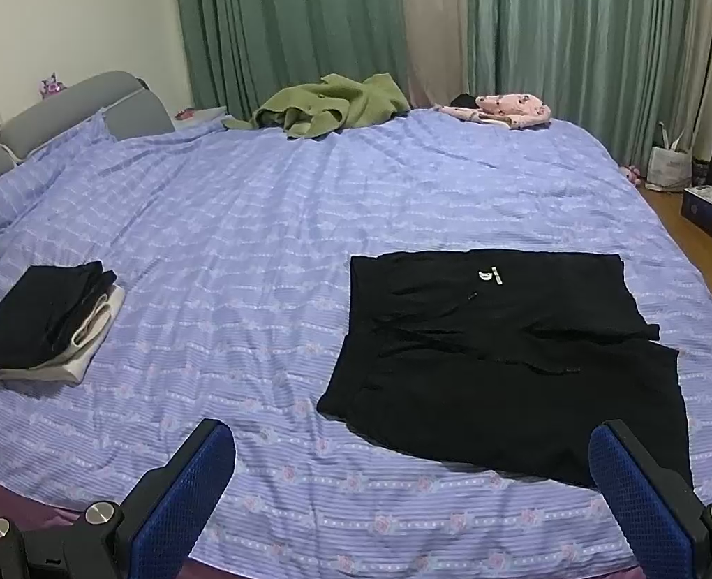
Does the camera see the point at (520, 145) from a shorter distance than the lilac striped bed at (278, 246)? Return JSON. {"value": false}
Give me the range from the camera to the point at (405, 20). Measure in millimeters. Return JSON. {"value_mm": 2053}
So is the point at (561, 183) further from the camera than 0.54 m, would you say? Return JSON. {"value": true}
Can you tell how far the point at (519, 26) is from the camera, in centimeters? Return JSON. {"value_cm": 194.5}
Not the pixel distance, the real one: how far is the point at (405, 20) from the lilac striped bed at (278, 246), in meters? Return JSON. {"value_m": 1.869}
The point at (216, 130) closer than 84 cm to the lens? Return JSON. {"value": false}
